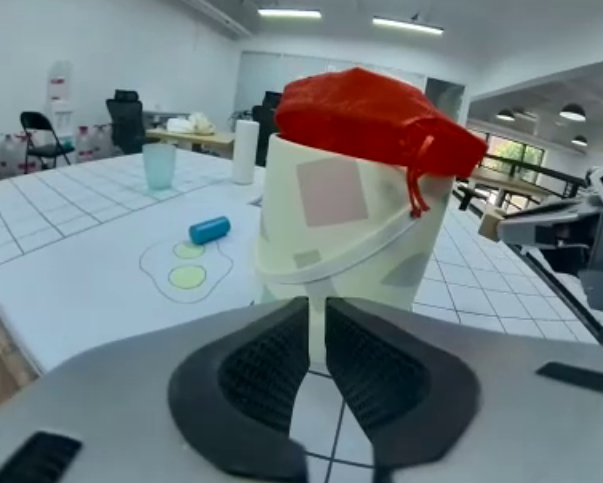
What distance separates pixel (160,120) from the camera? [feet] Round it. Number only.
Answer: 11
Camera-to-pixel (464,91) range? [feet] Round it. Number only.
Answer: 13
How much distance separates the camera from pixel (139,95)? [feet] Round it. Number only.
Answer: 10
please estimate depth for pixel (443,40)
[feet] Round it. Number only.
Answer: 11
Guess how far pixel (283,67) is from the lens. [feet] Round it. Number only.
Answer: 15
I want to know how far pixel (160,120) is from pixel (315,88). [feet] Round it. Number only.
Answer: 14
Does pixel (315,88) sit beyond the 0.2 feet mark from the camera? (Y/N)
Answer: Y
